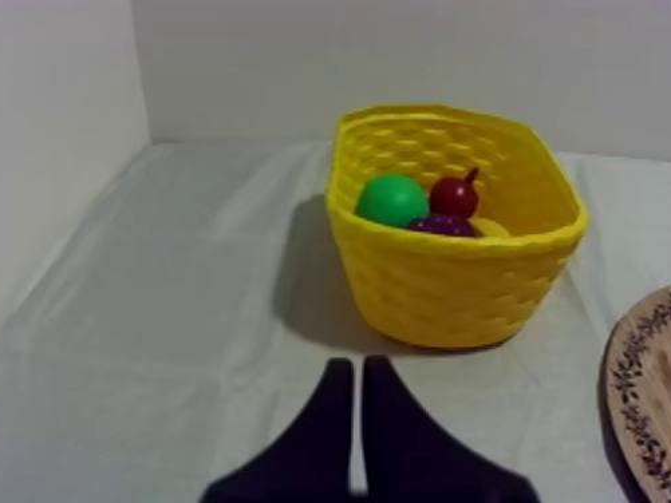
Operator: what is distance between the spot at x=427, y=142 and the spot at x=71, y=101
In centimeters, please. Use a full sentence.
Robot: The direct distance between the spot at x=427, y=142 and the spot at x=71, y=101 works out to 40.8 centimeters.
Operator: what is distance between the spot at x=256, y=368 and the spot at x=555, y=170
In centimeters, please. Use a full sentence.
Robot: The direct distance between the spot at x=256, y=368 and the spot at x=555, y=170 works out to 28.0 centimeters.
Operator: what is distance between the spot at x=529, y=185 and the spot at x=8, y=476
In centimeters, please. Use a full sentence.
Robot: The direct distance between the spot at x=529, y=185 and the spot at x=8, y=476 works out to 48.4 centimeters.
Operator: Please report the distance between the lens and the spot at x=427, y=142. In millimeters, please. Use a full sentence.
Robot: Measured from the camera, the spot at x=427, y=142 is 507 millimeters away.
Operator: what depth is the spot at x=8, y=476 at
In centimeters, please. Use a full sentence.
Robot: The camera sees the spot at x=8, y=476 at a depth of 29.2 centimeters.
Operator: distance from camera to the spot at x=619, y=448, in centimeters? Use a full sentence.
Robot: The z-distance from the camera to the spot at x=619, y=448 is 28.6 centimeters.
